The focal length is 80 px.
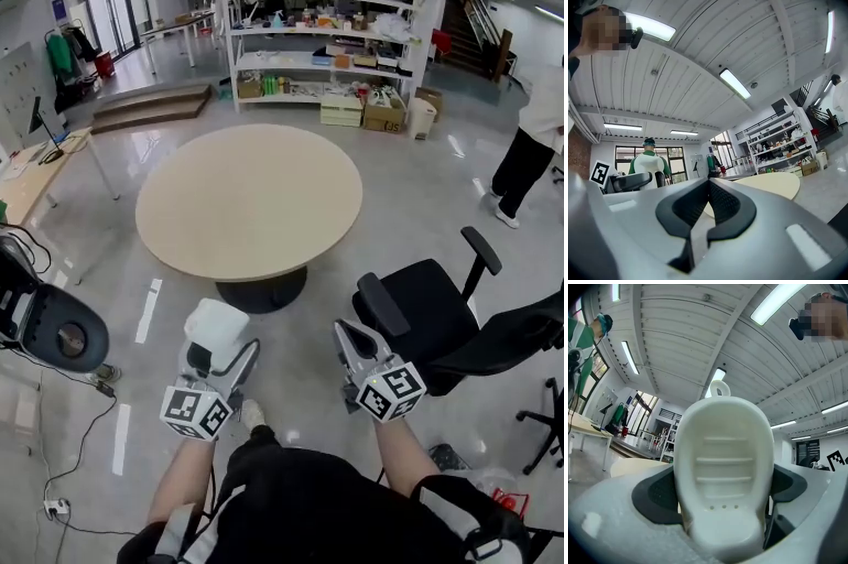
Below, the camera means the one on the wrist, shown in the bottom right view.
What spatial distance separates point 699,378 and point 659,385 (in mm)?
1856

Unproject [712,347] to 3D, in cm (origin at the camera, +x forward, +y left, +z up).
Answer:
(122.5, -2.5, 145.5)

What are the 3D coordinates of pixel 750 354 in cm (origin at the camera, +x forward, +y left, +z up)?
(111.9, -74.6, 131.5)

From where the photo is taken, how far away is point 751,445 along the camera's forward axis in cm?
7.6

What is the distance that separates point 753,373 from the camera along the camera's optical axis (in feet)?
4.875

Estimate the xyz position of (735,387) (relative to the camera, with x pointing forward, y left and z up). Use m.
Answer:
(2.087, -0.756, 1.017)

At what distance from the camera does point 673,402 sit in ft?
11.222

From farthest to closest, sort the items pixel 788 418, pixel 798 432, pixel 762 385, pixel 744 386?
pixel 798 432
pixel 788 418
pixel 744 386
pixel 762 385

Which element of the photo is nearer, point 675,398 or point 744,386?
point 744,386

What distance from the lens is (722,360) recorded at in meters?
1.454

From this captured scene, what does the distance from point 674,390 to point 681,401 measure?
58.5cm

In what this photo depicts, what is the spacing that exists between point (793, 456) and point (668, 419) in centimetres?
930.0

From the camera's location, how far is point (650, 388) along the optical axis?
302.9cm

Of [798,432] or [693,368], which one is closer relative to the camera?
[693,368]

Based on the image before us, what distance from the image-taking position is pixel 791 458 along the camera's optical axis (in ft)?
11.086

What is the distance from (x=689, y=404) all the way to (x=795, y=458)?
23.893 feet

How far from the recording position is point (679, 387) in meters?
2.751

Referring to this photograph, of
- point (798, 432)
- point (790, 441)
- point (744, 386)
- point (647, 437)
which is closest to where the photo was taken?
point (744, 386)

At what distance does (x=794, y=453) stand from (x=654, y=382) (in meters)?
8.433

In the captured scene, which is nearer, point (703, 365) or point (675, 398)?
point (703, 365)

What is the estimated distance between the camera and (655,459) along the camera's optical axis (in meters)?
2.726

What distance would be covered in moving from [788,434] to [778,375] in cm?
448.9

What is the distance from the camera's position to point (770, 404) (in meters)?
1.886
